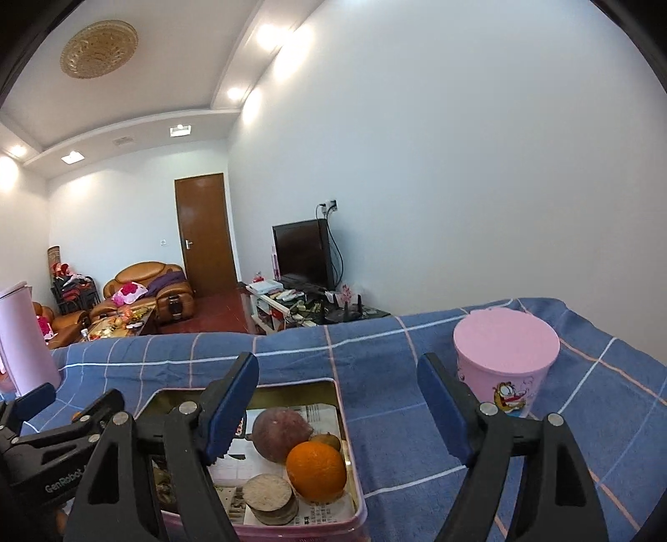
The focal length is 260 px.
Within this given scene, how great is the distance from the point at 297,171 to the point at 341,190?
61.6cm

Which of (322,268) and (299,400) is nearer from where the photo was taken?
(299,400)

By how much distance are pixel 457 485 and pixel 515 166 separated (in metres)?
0.926

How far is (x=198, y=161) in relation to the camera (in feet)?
11.651

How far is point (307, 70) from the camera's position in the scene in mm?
1453

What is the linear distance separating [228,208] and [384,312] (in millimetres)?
3668

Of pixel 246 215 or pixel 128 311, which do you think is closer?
pixel 128 311

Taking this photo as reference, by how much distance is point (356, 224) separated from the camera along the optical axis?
4.755 ft

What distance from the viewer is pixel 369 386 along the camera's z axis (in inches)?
10.14

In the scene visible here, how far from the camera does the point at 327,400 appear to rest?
0.240 metres

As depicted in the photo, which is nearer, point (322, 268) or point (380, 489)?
point (380, 489)

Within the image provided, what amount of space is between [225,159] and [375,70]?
147.22 inches

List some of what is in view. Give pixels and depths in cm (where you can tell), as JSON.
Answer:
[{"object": "purple round fruit", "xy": [280, 434], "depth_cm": 17.0}, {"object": "small brown fruit", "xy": [325, 441]}, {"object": "cartoon cat", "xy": [510, 397], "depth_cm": 15.4}]

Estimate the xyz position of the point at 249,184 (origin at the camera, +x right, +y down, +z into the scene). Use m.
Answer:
(-1.089, -1.302, 2.917)

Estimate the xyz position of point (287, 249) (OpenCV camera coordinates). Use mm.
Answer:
(-371, -293, 1924)

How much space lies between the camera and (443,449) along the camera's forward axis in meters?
0.173

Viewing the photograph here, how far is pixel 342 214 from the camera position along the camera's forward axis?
60.10 inches

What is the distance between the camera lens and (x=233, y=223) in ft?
12.948
